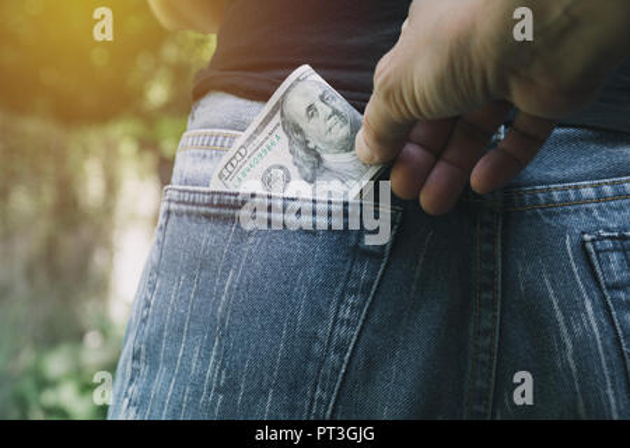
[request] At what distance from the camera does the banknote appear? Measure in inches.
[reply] 15.5
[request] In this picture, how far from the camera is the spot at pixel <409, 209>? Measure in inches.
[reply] 13.7
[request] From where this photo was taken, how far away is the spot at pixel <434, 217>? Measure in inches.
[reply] 13.6
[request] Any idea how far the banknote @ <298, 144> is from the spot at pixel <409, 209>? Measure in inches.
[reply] 3.1
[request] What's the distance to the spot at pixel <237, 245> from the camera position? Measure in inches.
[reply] 13.6
